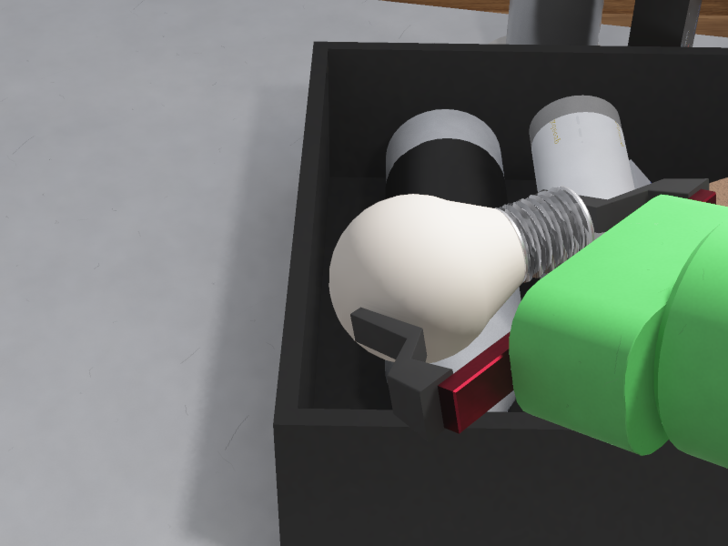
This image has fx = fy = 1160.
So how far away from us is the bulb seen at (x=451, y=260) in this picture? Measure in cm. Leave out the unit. 32.9
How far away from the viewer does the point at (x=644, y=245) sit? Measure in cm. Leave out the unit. 30.6
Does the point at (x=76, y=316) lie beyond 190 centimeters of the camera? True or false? False.
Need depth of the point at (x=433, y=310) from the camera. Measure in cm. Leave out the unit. 32.9
